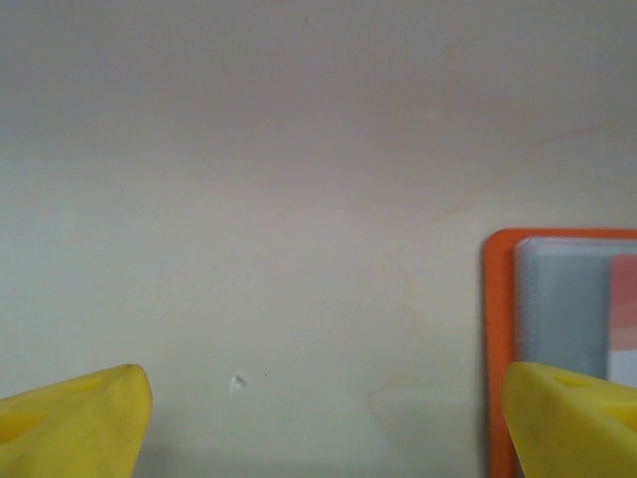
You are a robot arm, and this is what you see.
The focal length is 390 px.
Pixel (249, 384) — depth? 4.6 inches.
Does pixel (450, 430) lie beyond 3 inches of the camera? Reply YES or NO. YES.
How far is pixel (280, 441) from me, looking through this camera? 4.5 inches.
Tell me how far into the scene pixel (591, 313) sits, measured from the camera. 4.7 inches.
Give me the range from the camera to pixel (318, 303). 4.8 inches.
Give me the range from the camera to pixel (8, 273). 4.8 inches.
